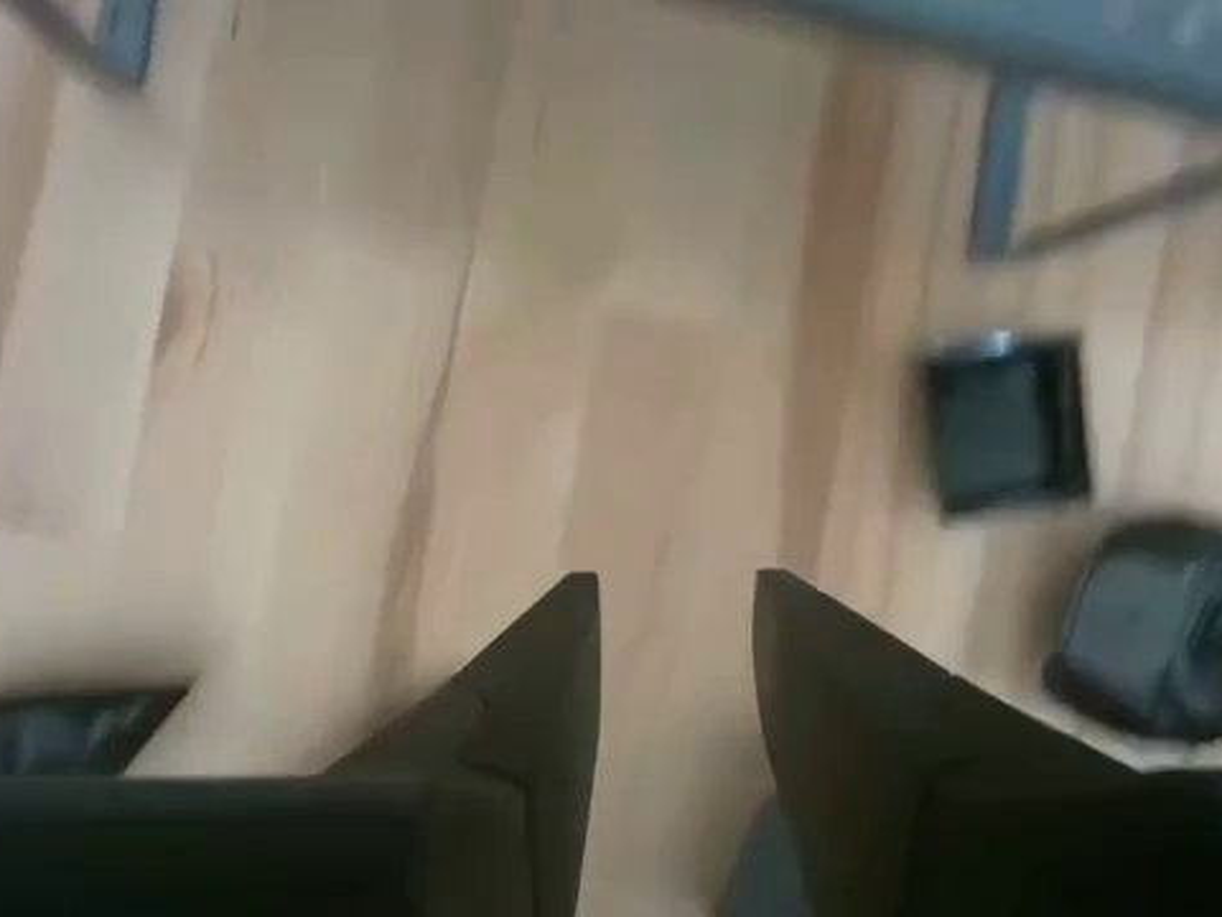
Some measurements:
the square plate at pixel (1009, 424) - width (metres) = 0.06
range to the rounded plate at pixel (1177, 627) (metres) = 0.29
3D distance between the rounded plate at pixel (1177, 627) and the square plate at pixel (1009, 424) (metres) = 0.09
